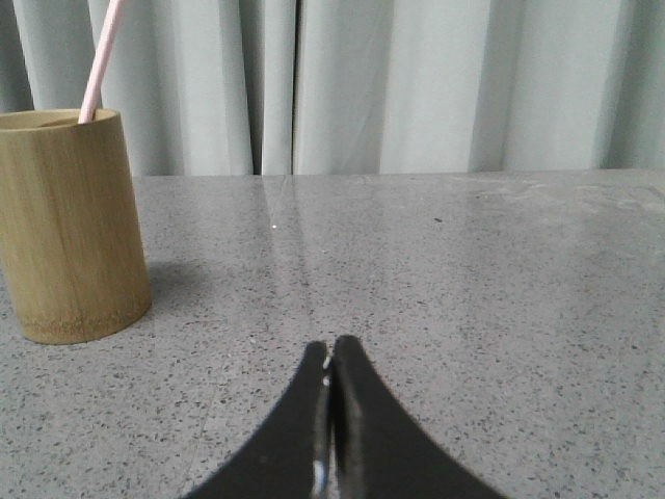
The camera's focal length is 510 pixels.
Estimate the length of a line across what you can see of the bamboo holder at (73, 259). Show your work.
Actual size ≈ 14.8 cm
Edges: (47, 112), (86, 340)
Size in the image = √((86 - 47)² + (340 - 112)²) = 231 px
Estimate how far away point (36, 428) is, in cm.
24.4
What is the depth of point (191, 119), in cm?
67.3
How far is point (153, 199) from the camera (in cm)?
58.8
